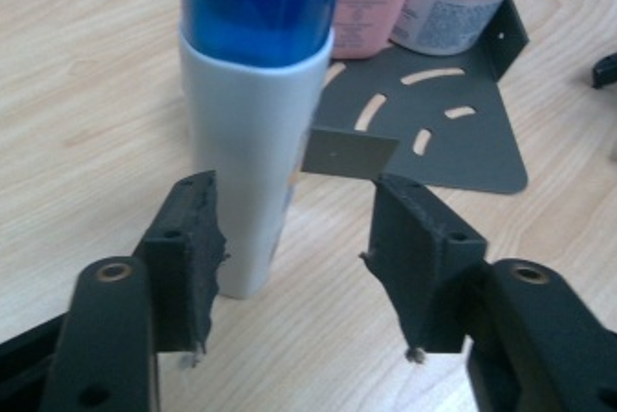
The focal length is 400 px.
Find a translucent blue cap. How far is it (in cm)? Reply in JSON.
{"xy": [255, 13], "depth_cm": 7.2}
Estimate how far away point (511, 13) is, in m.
0.286
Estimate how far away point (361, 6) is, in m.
0.255
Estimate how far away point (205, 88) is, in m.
0.088
